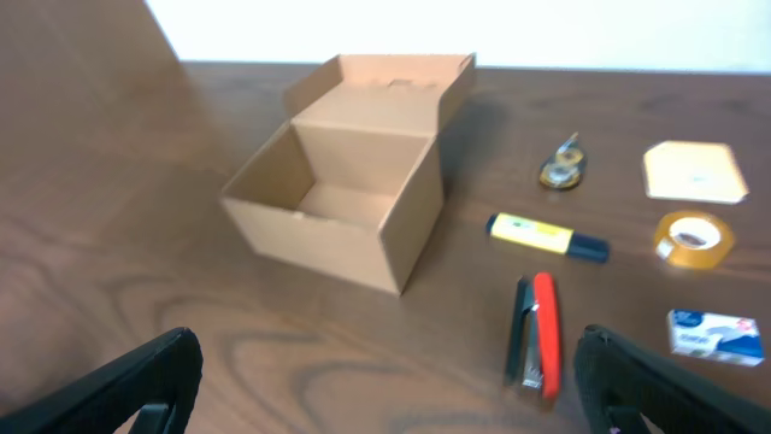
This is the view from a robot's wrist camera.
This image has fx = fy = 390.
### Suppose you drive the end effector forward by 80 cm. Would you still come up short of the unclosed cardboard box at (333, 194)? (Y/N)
N.

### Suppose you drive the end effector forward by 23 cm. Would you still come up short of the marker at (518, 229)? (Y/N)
Y.

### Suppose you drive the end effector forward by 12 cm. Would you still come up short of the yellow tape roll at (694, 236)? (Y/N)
Y.

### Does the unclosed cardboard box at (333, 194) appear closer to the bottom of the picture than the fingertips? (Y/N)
N.

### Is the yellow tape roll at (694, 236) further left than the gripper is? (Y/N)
N.

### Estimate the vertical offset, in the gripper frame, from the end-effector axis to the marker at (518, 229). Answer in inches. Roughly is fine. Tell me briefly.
The gripper should go 4 in down.

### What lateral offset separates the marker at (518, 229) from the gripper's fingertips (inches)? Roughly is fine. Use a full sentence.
Measured left/right from the fingertips, the marker at (518, 229) sits 5 in to the right.

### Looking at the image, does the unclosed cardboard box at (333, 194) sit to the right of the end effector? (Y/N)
N.

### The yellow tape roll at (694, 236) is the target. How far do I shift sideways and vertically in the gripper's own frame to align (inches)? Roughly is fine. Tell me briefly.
Go 11 in to the right and 4 in down.

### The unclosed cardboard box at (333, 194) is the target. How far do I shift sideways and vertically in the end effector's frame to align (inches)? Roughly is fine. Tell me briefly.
Shift 3 in to the left and 5 in down.

